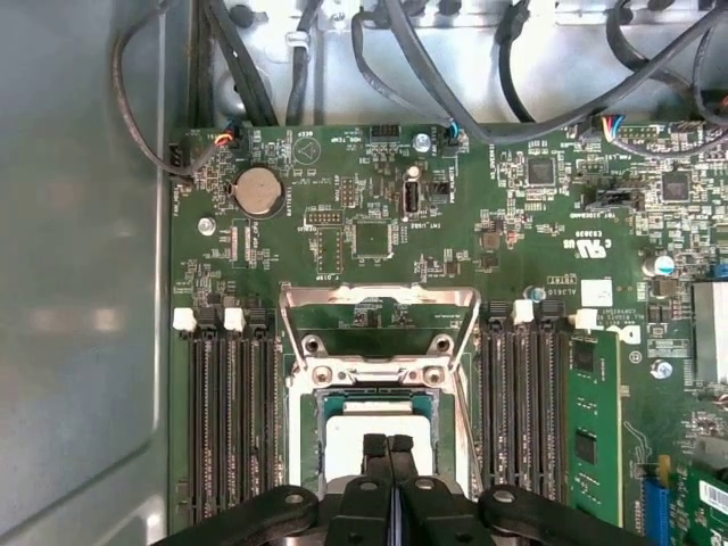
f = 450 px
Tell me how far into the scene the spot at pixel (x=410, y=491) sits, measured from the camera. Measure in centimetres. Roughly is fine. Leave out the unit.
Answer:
11
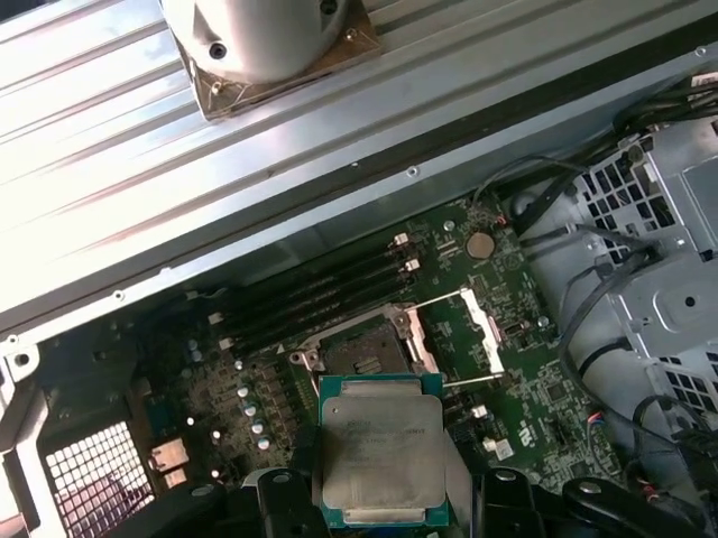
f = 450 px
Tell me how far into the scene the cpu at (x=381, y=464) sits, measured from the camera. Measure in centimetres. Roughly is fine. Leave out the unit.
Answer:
16
